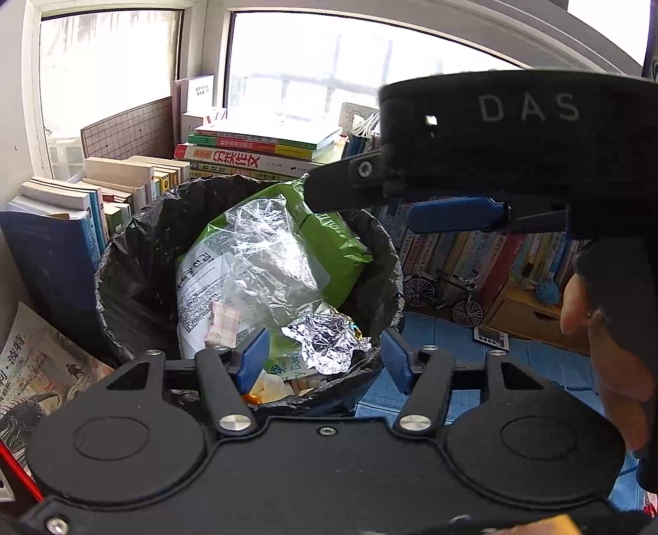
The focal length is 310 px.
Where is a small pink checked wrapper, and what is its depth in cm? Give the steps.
Location: (222, 325)
Edge pixels: (209, 323), (238, 326)
Apparent size = sqrt((238 - 209)**2 + (326 - 323)**2) = 29 px
Real size ~ 2.4 cm
Distance = focal length * real size / apparent size = 310 * 2.4 / 29 = 25.7 cm
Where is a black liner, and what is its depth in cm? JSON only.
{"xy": [123, 255], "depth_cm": 24.1}
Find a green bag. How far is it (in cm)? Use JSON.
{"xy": [329, 247], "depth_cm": 32.5}
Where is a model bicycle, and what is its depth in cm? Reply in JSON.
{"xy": [444, 292], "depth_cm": 54.7}
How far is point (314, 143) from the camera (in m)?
0.44
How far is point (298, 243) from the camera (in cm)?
30.1
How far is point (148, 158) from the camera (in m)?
0.45
